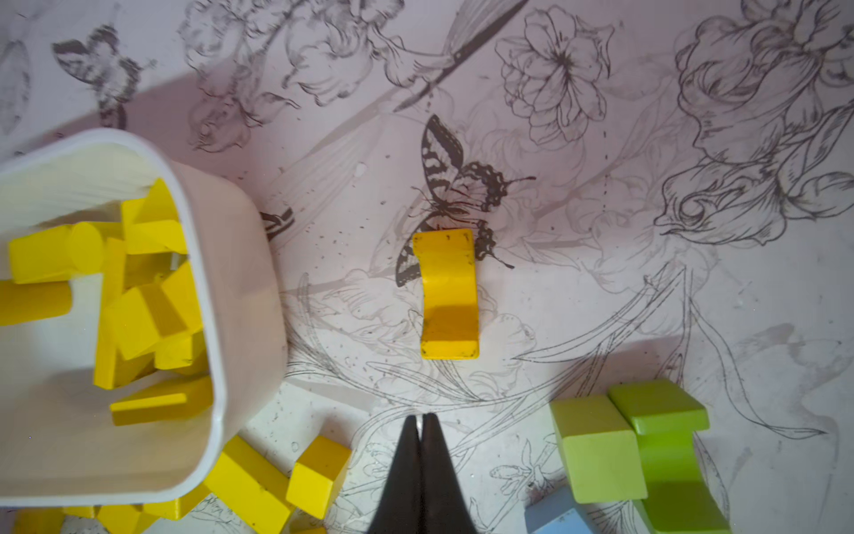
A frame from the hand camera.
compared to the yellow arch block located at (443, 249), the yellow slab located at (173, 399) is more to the left in this shot.
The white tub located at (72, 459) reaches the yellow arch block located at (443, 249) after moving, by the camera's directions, 23 centimeters right, 12 centimeters up and 4 centimeters back.
